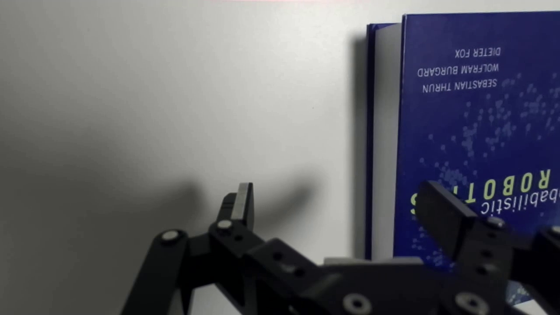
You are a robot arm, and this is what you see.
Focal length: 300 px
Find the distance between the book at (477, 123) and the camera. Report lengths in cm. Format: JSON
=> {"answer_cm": 20.3}
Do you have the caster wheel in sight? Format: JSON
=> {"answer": false}
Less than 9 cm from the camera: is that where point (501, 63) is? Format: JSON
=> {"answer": false}
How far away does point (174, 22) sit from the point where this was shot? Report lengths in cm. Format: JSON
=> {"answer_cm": 17.7}
